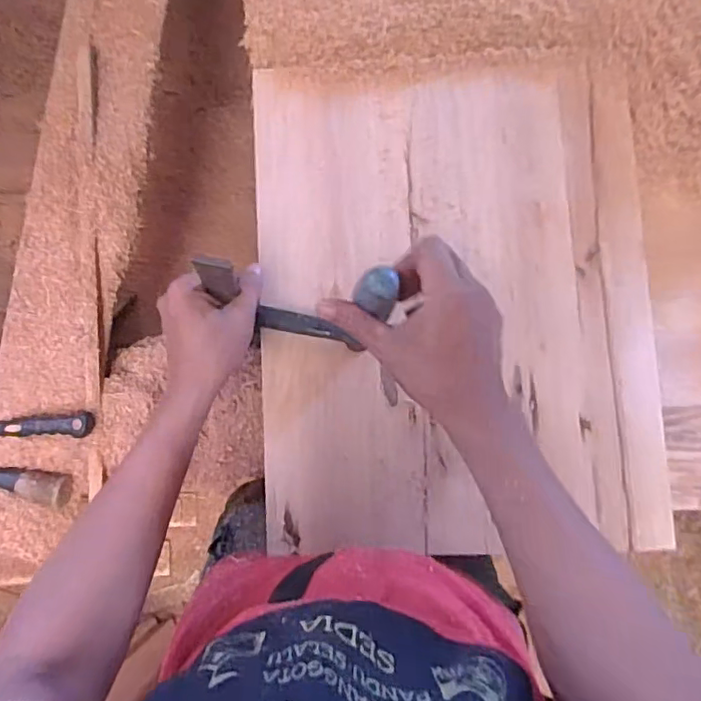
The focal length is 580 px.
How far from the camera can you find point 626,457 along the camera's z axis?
0.621m

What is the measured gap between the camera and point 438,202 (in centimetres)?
62.8

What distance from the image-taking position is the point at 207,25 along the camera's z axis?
4.462 feet

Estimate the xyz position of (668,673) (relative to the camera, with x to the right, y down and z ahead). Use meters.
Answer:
(0.168, 0.175, 0.348)

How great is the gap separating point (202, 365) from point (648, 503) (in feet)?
1.523

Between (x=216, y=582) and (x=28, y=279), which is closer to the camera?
(x=216, y=582)

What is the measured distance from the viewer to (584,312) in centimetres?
62.8

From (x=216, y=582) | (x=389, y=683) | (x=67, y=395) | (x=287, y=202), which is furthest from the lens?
(x=67, y=395)

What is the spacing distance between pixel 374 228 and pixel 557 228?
189 mm

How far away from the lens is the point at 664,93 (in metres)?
0.644

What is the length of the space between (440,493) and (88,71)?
28.65 inches

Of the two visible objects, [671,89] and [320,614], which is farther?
[671,89]

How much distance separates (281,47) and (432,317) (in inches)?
16.64

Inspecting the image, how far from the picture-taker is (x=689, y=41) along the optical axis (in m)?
0.627

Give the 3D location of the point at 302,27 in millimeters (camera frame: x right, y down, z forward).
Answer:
(-57, -358, 625)

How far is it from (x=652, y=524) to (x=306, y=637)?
1.424ft

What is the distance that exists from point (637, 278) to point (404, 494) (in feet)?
1.075

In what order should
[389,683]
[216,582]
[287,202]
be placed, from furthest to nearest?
[287,202] > [216,582] > [389,683]

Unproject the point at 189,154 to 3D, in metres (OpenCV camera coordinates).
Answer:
(-0.395, -0.475, 1.336)

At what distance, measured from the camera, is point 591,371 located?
24.60 inches

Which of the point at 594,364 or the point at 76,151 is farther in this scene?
the point at 76,151

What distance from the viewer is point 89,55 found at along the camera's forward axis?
0.767 metres

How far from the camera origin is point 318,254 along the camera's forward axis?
60.7 cm
